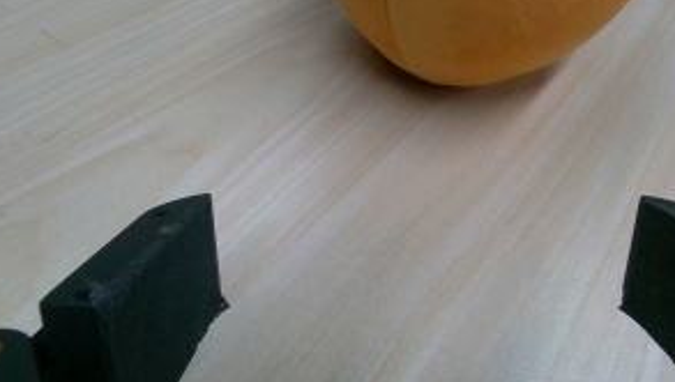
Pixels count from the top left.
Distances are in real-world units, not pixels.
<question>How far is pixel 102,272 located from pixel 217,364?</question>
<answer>~0.078 m</answer>
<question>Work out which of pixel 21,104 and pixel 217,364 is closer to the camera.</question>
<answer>pixel 217,364</answer>
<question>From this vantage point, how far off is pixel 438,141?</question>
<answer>~0.191 m</answer>
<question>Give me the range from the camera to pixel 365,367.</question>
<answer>~0.137 m</answer>
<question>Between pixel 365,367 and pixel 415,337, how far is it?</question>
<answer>~0.017 m</answer>
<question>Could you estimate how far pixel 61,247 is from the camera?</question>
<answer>~0.156 m</answer>
